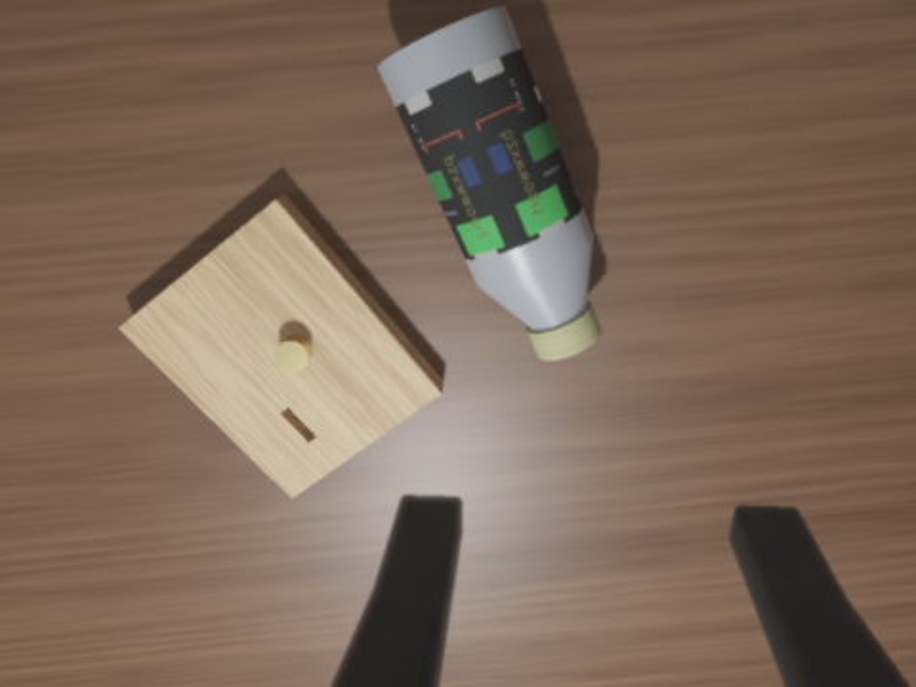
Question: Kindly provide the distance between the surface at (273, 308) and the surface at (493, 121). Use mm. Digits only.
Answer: 129

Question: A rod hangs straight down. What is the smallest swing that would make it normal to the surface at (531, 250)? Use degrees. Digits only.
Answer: 2

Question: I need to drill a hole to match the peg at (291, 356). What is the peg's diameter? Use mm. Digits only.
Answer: 15

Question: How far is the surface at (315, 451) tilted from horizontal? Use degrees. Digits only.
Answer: 1

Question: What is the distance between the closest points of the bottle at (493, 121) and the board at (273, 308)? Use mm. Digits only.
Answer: 48

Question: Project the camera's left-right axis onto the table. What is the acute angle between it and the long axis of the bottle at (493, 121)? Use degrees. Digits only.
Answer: 65

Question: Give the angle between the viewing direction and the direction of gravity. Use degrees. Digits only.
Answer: 20

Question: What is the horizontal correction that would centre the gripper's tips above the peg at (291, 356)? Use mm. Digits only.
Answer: 110

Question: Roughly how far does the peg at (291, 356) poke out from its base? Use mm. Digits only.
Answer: 9

